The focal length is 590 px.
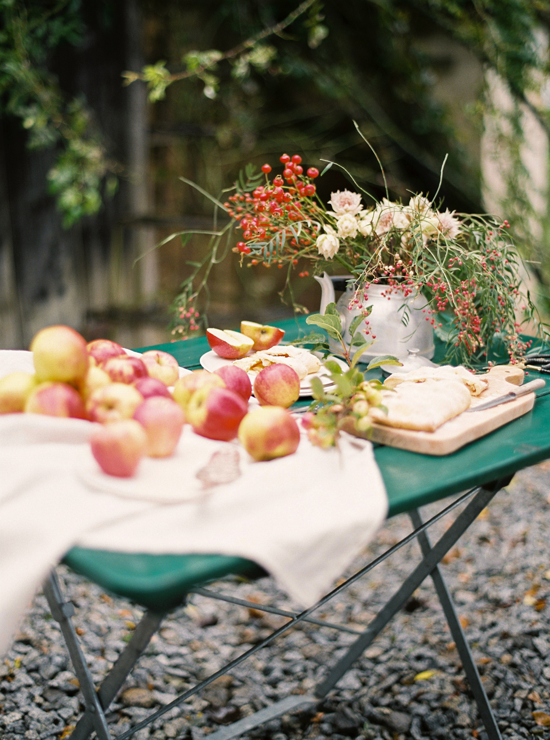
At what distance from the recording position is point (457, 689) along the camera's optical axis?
172cm

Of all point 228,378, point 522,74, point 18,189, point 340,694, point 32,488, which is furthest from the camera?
point 522,74

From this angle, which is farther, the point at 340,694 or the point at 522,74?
the point at 522,74

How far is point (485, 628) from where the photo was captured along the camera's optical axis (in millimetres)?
1959

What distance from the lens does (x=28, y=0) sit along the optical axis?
2795 mm

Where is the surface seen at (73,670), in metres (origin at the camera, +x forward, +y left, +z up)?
(1.78, 0.61, -0.90)

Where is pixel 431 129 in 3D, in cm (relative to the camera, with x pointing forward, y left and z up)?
(377, -100, 153)

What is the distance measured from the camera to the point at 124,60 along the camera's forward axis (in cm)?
314

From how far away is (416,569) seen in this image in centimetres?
143

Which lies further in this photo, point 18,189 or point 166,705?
point 18,189

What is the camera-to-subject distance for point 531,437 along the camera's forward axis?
1.08 m

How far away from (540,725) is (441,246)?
130 cm

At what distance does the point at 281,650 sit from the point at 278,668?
78mm

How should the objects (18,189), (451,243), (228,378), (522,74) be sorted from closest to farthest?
(228,378) → (451,243) → (18,189) → (522,74)

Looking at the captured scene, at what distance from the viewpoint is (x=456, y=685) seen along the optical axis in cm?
173

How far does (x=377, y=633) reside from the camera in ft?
5.00

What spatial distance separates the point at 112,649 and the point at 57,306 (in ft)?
6.25

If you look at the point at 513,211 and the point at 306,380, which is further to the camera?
the point at 513,211

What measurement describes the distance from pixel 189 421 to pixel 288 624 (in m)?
0.51

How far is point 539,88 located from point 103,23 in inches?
103

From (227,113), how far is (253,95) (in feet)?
0.65

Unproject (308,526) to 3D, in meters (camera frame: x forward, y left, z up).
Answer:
(0.75, -0.04, -0.20)

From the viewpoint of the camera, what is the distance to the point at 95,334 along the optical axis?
3.33 metres
